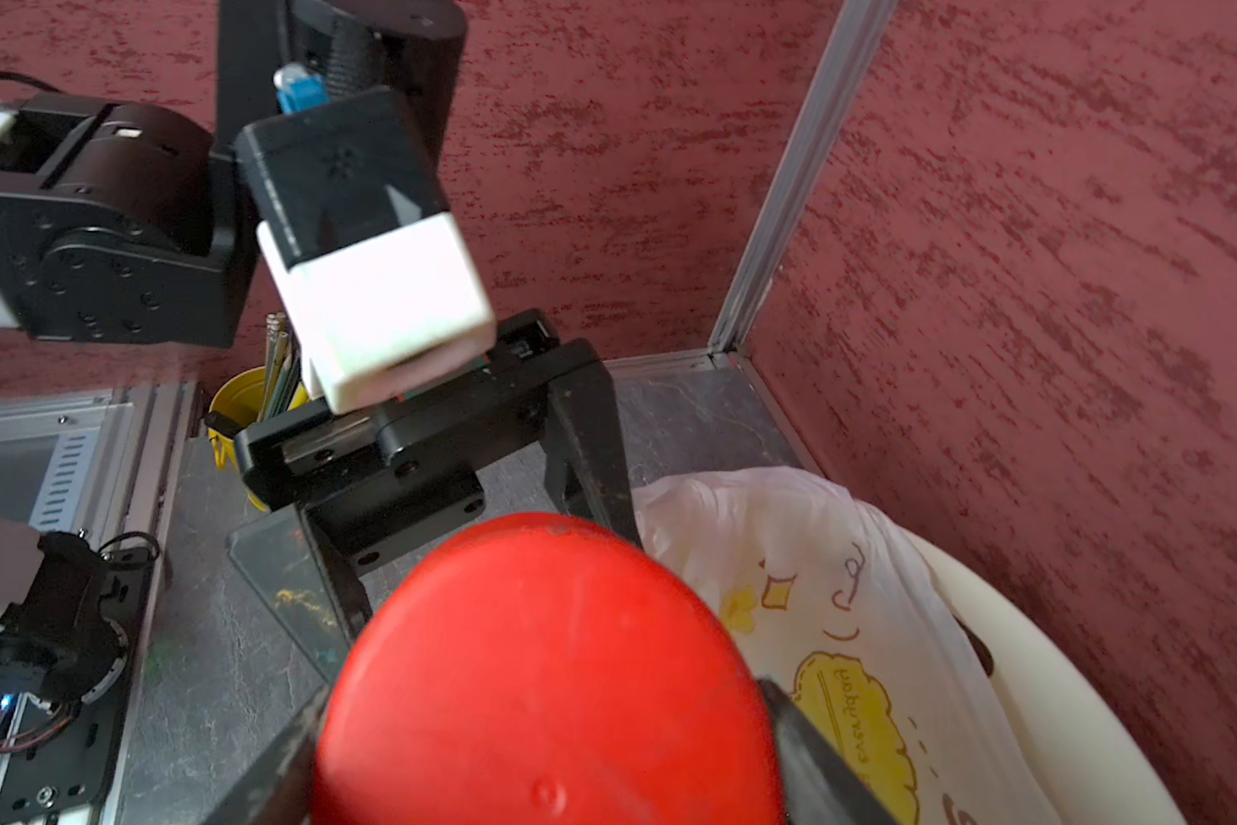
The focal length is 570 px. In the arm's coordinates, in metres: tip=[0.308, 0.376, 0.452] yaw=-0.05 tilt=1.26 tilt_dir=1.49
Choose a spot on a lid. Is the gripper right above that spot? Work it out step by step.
Lid: at (543, 737)
Spot straight below the gripper: (539, 723)
Gap right in the picture: about -0.002 m
Gap up in the picture: about -0.009 m
Picture right, in the arm's axes = (cos(yaw), sin(yaw)) = (cos(-0.05), sin(-0.05)) = (0.999, -0.050)
Picture up, in the arm's axes = (-sin(yaw), cos(yaw)) = (0.050, 0.999)
Move = gap right * picture right + gap up * picture up = -0.002 * (0.999, -0.050) + (-0.009) * (0.050, 0.999) = (-0.002, -0.009) m
New position = tip + move = (0.308, 0.376) + (-0.002, -0.009) = (0.306, 0.367) m
Distance to move = sqrt((-0.002)^2 + (-0.009)^2) = 0.009 m
Lined up (within 0.02 m)? 0.009 < 0.02, so yes
